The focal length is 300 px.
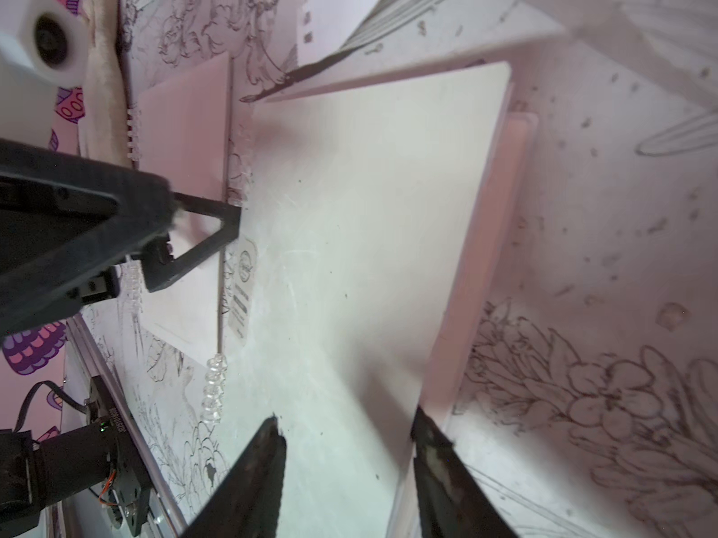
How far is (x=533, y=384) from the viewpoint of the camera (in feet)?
0.343

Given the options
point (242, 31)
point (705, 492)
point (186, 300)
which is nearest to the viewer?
point (705, 492)

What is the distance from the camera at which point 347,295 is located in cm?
11.5

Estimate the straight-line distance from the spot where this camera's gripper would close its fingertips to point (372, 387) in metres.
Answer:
0.017

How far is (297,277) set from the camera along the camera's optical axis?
0.137 meters

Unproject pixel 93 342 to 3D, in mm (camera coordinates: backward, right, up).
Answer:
(-436, -399, -102)

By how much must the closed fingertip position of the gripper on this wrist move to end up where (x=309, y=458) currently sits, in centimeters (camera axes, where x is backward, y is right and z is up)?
(-3.5, -1.8, -2.7)

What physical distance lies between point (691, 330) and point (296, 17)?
207 mm

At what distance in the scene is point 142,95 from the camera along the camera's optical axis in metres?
0.289

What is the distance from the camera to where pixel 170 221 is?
0.323ft

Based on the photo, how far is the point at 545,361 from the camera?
102mm

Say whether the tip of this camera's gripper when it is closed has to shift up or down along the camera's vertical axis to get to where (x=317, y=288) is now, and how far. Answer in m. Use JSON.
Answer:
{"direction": "up", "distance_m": 0.042}

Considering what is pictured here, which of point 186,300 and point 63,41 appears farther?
point 186,300

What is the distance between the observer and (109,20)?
12.55 inches

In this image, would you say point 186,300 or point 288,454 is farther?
point 186,300

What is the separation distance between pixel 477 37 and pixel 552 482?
5.70 inches

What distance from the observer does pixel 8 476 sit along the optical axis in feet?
0.911

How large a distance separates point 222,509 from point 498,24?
0.154 metres

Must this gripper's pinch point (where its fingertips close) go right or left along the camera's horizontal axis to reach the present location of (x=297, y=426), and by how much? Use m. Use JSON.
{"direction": "left", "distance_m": 0.024}

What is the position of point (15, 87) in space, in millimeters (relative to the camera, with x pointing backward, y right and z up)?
(-130, -158, 78)

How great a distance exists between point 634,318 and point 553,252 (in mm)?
26

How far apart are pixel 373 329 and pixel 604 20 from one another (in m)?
0.111

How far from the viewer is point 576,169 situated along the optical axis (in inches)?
3.77

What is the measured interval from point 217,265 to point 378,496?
170mm

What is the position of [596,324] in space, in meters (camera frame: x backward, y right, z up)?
(-0.095, 0.071, -0.015)

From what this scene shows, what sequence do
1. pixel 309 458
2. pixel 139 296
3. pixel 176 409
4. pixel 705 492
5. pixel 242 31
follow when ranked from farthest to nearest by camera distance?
pixel 139 296 → pixel 176 409 → pixel 242 31 → pixel 309 458 → pixel 705 492

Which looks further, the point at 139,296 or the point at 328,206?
the point at 139,296
